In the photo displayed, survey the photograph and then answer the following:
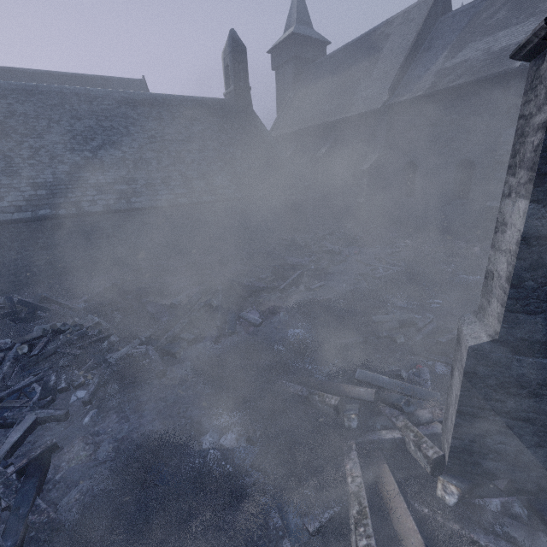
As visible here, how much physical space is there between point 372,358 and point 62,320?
28.2 ft

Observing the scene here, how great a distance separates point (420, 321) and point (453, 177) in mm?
10819

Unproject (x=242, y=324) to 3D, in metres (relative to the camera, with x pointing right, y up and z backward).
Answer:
(-0.87, -1.42, -7.62)

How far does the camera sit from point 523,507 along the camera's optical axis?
2977mm

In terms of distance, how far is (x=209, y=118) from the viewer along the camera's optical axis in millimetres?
17562

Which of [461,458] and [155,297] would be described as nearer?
[461,458]

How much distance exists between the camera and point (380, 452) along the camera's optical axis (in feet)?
12.3

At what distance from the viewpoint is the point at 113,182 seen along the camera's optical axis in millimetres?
12766

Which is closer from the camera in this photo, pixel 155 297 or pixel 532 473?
pixel 532 473

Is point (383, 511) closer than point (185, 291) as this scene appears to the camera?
Yes

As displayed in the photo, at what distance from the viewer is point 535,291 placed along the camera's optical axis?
2.30 metres

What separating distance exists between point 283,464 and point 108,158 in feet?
49.6

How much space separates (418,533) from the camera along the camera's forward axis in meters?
2.66

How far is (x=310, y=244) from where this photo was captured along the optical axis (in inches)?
542

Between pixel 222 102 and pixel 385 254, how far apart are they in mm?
15310

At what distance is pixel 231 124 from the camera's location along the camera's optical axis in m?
18.0

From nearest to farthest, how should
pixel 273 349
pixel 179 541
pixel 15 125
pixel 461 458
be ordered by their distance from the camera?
pixel 179 541, pixel 461 458, pixel 273 349, pixel 15 125

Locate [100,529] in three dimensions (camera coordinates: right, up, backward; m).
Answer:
(-1.97, -2.91, -3.11)

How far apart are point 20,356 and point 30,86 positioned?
1580 cm

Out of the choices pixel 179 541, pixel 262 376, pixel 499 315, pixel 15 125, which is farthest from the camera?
pixel 15 125

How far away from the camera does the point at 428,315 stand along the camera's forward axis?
6637 millimetres

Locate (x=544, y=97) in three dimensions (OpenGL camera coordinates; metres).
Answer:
(1.99, 1.29, -2.01)

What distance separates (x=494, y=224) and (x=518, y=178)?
473 inches
